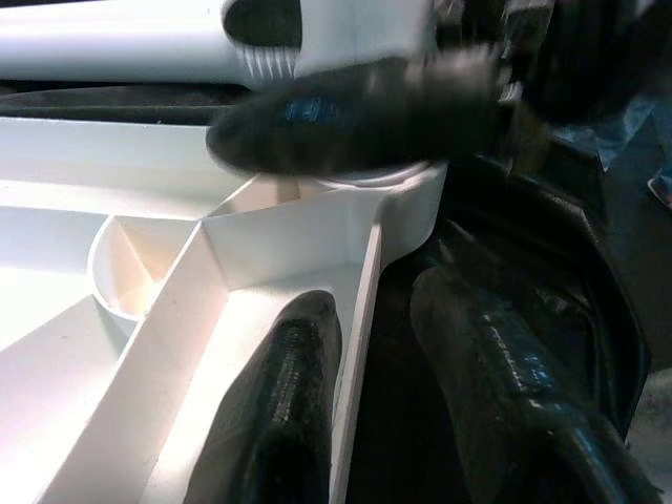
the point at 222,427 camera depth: 6 centimetres
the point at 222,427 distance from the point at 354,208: 9 centimetres
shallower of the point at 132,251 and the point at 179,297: the point at 179,297
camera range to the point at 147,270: 16 centimetres
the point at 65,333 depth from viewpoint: 14 centimetres
